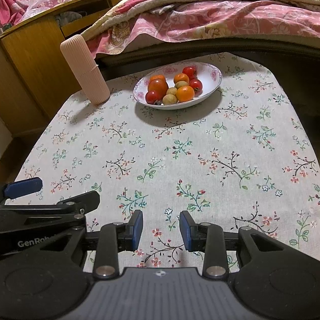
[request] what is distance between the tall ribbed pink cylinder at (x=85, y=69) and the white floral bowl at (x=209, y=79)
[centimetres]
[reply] 27.2 cm
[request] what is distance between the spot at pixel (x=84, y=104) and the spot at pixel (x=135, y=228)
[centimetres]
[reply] 46.3 cm
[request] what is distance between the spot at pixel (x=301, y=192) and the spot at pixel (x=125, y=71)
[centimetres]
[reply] 46.9 cm
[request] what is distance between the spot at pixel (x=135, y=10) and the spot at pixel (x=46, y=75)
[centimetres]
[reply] 57.0 cm
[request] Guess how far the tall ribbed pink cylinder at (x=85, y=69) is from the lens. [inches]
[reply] 14.5 in
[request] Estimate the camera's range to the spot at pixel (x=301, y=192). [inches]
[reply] 7.1 in
